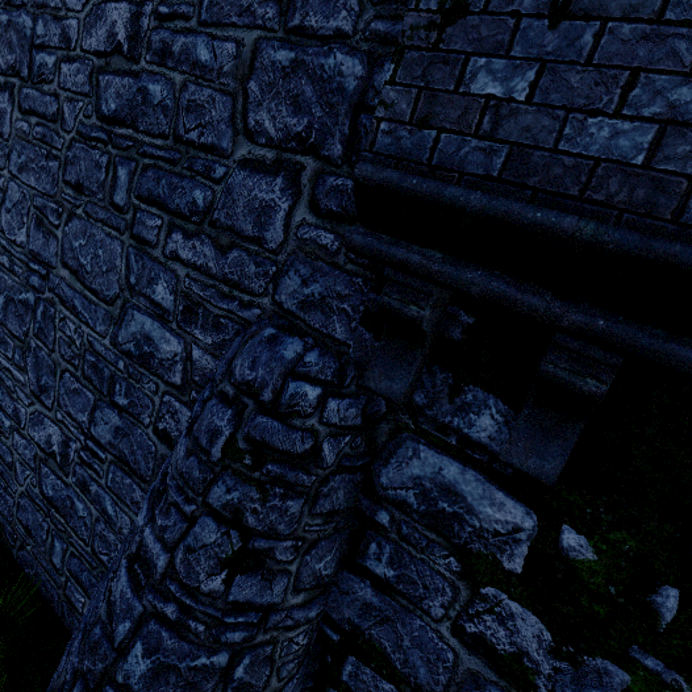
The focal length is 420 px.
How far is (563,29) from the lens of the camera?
1.92 metres

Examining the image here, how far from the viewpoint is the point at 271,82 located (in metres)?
3.41

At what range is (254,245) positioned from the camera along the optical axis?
3.63 metres

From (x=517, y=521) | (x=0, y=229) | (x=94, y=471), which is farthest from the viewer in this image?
(x=0, y=229)

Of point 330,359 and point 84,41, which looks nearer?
point 330,359

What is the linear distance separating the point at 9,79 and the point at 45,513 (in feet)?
19.3

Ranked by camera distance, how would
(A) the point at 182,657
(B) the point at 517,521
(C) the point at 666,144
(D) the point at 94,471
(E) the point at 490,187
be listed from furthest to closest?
(D) the point at 94,471, (A) the point at 182,657, (B) the point at 517,521, (E) the point at 490,187, (C) the point at 666,144

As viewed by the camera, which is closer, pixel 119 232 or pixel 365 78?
pixel 365 78

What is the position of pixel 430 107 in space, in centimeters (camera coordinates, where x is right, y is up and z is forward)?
(47, 131, 228)

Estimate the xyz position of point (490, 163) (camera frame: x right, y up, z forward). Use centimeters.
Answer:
(74, 94, 213)

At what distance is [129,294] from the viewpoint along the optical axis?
15.1 feet

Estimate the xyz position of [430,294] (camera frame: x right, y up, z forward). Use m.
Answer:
(0.49, 0.30, 2.42)

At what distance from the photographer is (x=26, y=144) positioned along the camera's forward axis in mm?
5517

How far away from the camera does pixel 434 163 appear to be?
90.0 inches

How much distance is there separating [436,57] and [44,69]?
5.42 meters

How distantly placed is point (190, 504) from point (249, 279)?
73.0 inches

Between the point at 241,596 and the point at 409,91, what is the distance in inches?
132

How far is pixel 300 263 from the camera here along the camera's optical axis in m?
3.39

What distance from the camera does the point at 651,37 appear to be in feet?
5.76

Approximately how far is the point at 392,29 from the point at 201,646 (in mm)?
4390

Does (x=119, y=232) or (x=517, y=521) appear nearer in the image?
(x=517, y=521)

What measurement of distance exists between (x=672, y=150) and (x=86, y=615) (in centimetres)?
507

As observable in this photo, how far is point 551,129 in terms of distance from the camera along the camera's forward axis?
198cm
